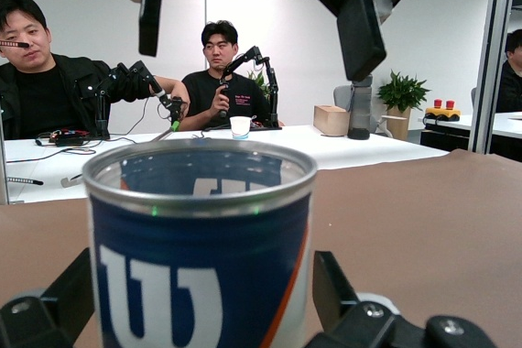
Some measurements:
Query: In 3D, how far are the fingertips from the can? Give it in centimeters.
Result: 8.3
